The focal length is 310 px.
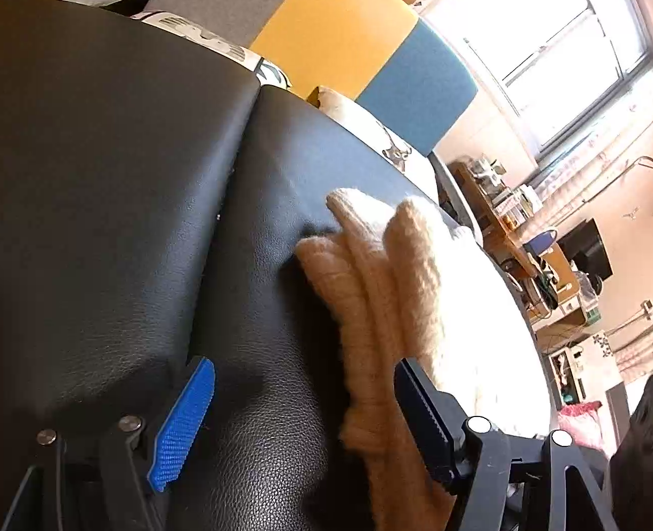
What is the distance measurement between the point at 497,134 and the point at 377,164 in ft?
4.32

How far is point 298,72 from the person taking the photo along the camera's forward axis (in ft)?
2.74

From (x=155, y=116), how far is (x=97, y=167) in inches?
3.29

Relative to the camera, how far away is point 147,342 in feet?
0.40

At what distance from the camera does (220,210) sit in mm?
211

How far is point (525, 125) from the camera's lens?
1.35 m

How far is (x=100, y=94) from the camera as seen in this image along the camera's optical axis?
17.2 cm

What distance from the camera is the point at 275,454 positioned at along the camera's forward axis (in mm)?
131

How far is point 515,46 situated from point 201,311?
68.99 inches

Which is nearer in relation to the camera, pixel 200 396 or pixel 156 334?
pixel 200 396

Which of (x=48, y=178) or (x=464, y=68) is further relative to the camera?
(x=464, y=68)

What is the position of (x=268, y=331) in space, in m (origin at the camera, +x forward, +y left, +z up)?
(0.175, 0.033, -0.038)

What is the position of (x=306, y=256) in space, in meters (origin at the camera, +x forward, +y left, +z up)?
(0.201, 0.013, 0.006)

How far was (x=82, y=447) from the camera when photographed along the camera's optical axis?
0.05 meters

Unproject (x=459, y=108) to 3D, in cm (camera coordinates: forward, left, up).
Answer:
(101.3, -51.7, 59.9)

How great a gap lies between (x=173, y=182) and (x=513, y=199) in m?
1.50

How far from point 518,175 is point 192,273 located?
1.89m

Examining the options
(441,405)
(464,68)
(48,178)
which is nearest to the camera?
(441,405)

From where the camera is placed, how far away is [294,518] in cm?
11.4

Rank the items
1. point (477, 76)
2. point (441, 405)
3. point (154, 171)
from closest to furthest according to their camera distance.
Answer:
point (441, 405) → point (154, 171) → point (477, 76)

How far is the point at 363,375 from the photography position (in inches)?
6.22

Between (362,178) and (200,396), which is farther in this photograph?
(362,178)

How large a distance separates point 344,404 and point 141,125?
0.789 ft
